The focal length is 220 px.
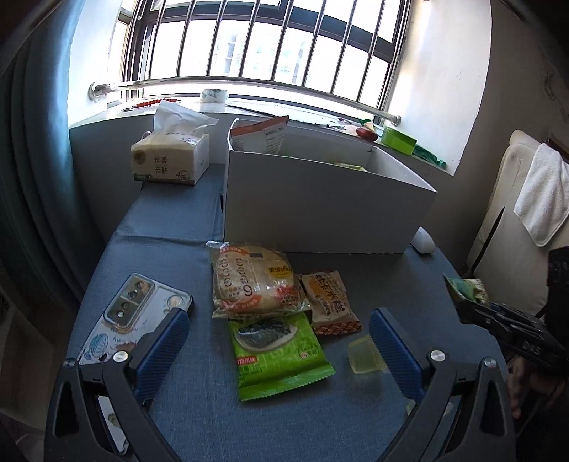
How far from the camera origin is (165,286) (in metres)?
0.19

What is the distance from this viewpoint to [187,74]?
605 mm

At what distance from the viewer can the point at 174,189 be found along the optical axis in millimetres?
336

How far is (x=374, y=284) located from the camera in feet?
0.85

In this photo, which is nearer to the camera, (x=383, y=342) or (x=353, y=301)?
(x=383, y=342)

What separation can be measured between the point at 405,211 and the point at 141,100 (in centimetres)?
105.3

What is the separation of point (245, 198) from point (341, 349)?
0.17m

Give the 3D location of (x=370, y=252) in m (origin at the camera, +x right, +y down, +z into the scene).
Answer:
(0.132, 0.009, 0.304)

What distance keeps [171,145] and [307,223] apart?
10.41 inches

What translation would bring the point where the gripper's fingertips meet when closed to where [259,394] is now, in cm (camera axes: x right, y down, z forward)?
(-1.6, 7.5, 0.5)

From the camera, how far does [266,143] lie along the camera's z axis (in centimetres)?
26.4

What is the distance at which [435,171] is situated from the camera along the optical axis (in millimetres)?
547

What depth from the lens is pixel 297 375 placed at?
0.496ft

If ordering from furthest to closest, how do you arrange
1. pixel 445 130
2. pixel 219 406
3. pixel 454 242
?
pixel 454 242 → pixel 445 130 → pixel 219 406

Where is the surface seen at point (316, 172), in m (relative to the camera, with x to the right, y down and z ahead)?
(0.036, -0.073, 0.205)

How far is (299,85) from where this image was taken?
710 mm

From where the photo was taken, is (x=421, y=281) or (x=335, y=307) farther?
(x=421, y=281)

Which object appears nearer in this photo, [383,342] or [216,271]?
[383,342]

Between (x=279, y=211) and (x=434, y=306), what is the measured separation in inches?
9.98

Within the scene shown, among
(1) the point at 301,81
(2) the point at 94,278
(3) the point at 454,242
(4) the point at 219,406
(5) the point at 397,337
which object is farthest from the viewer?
(3) the point at 454,242

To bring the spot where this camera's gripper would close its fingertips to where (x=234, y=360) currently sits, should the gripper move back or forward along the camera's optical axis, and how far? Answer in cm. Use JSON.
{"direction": "forward", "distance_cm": 2.9}

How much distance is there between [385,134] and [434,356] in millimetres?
606

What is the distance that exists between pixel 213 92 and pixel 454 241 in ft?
3.80

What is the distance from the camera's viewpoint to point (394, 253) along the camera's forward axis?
1.055 ft

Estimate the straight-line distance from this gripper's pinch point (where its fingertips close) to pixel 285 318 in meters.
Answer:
0.06

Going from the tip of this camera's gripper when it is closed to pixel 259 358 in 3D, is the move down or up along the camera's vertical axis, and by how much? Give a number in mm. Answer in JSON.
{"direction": "down", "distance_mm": 51}

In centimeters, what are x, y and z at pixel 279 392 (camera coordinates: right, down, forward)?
(-0.1, 11.5, 14.4)
